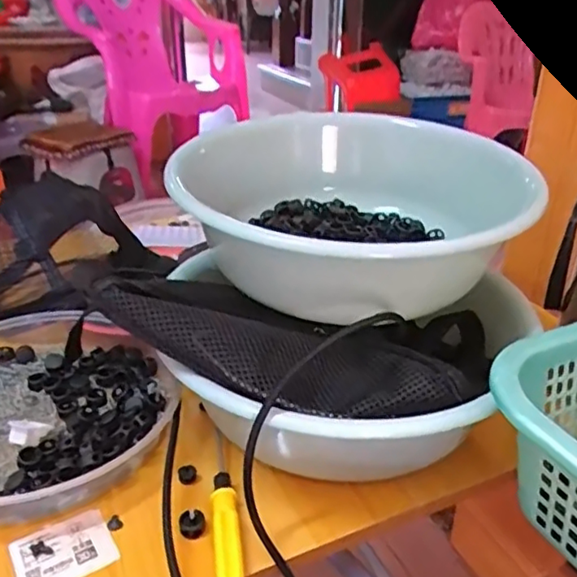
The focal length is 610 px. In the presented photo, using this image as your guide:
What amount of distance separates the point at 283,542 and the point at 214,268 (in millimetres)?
246

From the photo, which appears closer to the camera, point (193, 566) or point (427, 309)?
point (193, 566)

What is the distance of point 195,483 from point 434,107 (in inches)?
100.71

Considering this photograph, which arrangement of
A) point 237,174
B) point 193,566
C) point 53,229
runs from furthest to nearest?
point 53,229 > point 237,174 > point 193,566

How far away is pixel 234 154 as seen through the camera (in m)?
0.599

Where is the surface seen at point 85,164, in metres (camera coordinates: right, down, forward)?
(-0.718, -0.439, 2.144)

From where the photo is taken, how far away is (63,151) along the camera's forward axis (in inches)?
79.23

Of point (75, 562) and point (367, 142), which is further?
point (367, 142)

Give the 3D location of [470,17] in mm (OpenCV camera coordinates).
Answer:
(765, -1142, 2551)

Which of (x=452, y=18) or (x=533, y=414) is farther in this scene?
(x=452, y=18)

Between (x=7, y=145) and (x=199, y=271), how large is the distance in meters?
1.957

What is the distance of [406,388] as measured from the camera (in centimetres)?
40.1

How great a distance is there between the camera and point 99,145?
6.755ft

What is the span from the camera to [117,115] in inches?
95.09

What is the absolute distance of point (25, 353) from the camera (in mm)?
562

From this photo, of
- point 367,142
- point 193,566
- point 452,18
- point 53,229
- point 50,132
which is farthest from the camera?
point 452,18

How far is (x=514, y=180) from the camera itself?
50.6 centimetres

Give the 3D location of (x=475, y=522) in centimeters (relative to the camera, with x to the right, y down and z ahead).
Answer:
(29.9, 37.5, 97.2)

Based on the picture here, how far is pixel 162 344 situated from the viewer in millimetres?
397

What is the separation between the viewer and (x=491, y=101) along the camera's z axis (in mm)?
2467

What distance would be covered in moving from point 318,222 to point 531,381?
0.271 metres

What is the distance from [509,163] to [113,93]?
2.121 meters

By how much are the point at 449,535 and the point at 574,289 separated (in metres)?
0.634
